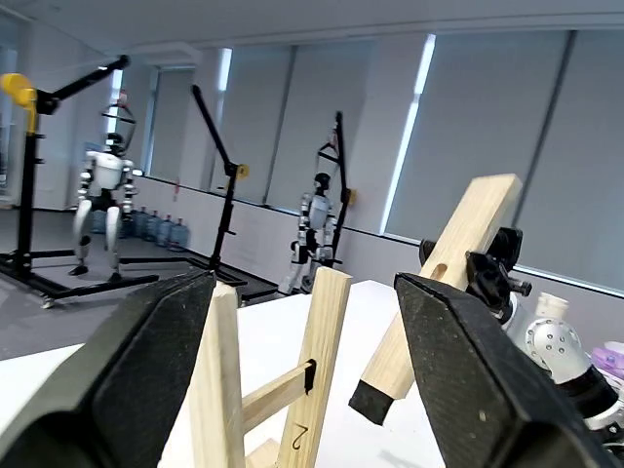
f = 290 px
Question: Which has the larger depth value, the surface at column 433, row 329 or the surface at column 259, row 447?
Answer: The surface at column 259, row 447, by depth.

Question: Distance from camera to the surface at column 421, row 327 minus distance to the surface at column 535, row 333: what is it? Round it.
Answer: My estimate is -10 inches.

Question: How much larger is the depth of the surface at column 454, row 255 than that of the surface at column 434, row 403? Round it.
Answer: by 8 inches

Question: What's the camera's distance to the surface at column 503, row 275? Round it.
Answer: Maybe 11 inches.

